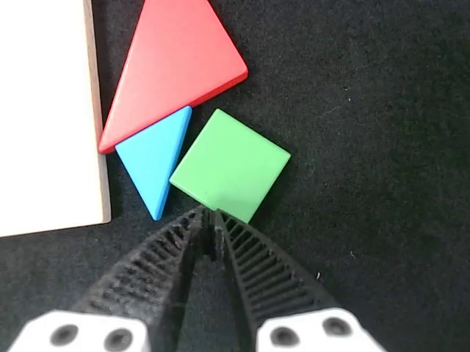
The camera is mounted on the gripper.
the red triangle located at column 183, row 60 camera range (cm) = 13
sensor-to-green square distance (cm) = 13
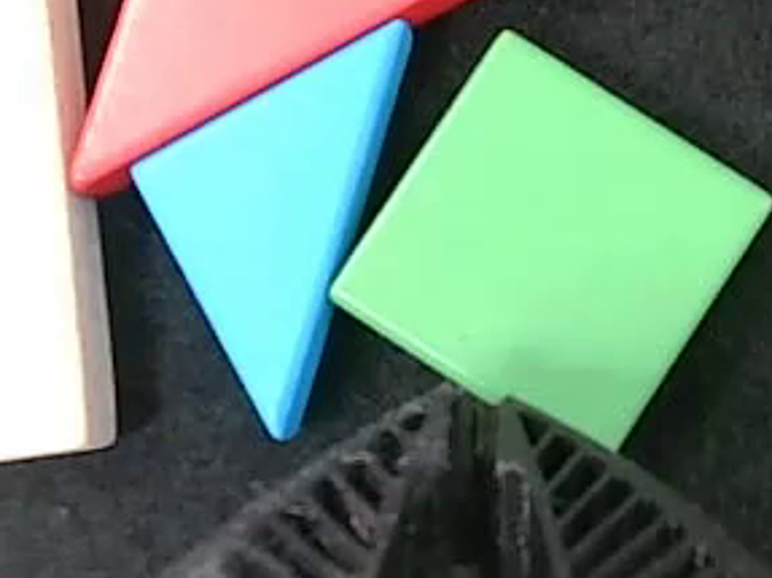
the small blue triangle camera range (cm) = 13
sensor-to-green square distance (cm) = 13
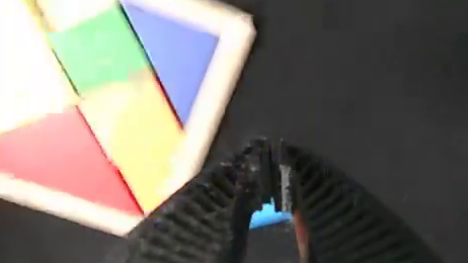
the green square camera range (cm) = 20
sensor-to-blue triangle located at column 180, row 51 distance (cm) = 20
